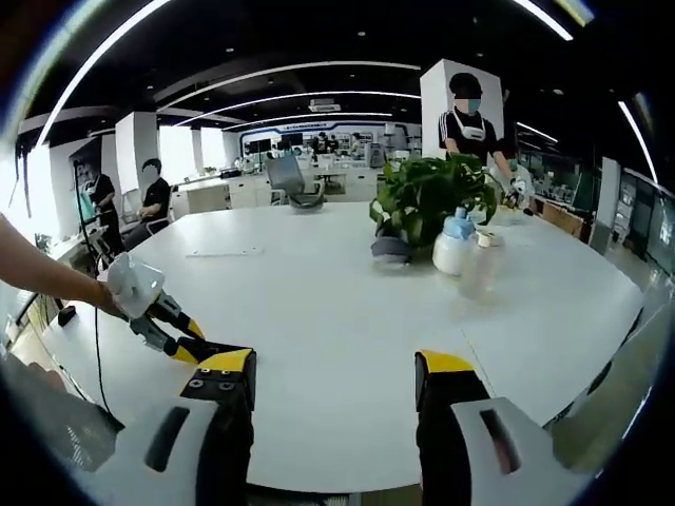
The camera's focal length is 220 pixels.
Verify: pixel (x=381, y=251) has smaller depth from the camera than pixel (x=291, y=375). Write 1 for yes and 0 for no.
0
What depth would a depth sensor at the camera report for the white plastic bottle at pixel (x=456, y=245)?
About 0.451 m
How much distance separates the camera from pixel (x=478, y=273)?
About 0.383 m
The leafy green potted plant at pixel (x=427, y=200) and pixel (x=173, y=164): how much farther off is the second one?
About 3.277 m
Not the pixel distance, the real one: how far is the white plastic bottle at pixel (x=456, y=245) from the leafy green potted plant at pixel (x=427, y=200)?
About 0.124 m
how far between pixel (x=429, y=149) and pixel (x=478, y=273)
About 2.644 m
